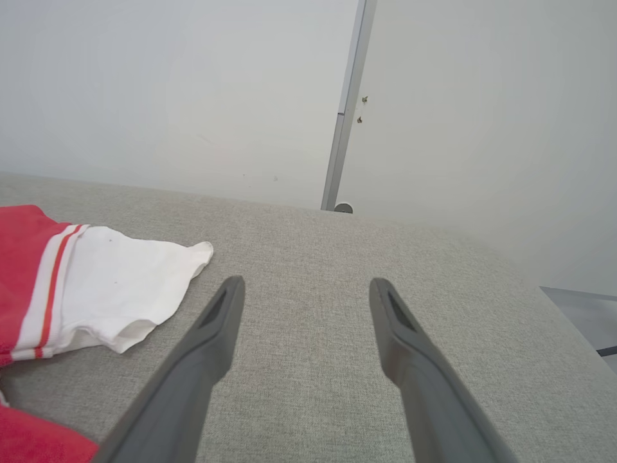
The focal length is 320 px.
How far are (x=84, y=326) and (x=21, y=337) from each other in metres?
0.031

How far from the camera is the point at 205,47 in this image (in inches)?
19.13

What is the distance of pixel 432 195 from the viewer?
2.255ft

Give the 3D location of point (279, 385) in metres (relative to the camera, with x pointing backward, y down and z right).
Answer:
(-0.193, 0.095, -0.018)

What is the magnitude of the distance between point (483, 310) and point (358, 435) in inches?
7.24

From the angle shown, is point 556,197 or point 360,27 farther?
point 556,197

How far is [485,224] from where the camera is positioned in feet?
2.395

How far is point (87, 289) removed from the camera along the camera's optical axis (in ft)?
0.717

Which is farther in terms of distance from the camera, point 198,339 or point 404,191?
point 404,191

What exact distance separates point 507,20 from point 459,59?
0.090 metres

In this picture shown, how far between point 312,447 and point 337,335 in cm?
7.8

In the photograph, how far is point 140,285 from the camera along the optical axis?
0.231m

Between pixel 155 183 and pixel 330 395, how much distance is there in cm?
54.1

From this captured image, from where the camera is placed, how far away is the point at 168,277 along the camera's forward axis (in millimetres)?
243

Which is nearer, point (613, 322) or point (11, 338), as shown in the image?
point (11, 338)

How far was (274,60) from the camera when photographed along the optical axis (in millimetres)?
499

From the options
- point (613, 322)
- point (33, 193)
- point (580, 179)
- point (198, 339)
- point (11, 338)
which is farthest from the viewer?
point (613, 322)

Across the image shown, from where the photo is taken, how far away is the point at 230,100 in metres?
0.534

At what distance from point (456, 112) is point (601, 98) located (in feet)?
0.912

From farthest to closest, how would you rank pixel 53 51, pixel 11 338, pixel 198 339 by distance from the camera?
1. pixel 53 51
2. pixel 11 338
3. pixel 198 339

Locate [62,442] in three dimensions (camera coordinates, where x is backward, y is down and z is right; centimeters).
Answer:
(-13.9, 9.8, -11.5)

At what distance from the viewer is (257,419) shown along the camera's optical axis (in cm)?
17.5

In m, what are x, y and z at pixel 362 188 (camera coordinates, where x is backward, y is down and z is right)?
(-0.675, -0.090, 0.114)
